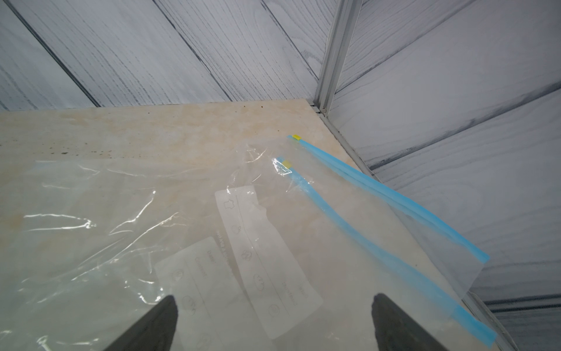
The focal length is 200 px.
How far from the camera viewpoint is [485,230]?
21.3cm

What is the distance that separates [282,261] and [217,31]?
0.329 m

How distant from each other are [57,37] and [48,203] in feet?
0.759

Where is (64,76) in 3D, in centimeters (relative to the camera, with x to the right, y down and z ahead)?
(-31.4, -15.0, 29.1)

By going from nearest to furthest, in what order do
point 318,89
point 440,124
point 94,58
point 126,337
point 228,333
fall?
1. point 126,337
2. point 228,333
3. point 440,124
4. point 94,58
5. point 318,89

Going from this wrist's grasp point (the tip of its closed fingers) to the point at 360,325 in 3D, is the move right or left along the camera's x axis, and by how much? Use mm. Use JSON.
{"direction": "right", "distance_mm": 65}

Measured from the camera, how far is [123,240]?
174 mm

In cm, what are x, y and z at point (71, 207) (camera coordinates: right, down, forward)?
(-19.7, 2.0, 18.8)

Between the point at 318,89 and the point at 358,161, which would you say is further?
the point at 318,89

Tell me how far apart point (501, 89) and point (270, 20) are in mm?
303

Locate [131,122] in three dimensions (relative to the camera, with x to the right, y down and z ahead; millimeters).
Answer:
(-209, -82, 282)

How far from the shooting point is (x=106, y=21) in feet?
0.886

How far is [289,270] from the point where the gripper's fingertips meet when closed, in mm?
83

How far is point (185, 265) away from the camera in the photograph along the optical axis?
168 millimetres

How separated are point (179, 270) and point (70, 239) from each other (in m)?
0.099

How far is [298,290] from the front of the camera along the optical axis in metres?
0.165

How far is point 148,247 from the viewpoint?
0.173 m

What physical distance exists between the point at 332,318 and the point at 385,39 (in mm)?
351

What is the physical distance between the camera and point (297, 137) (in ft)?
1.008

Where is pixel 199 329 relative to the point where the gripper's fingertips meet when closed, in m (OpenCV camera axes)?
(-0.056, 0.047, 0.046)

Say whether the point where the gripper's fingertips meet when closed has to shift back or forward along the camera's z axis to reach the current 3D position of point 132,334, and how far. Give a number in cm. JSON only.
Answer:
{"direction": "back", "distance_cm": 2.7}

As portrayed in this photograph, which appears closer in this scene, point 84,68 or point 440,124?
point 440,124

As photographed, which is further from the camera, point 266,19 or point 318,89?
point 318,89

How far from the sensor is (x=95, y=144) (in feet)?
0.811

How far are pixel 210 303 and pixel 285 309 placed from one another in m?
0.058

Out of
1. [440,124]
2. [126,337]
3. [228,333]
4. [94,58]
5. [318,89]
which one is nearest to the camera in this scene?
[126,337]

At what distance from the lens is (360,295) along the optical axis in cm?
16.8
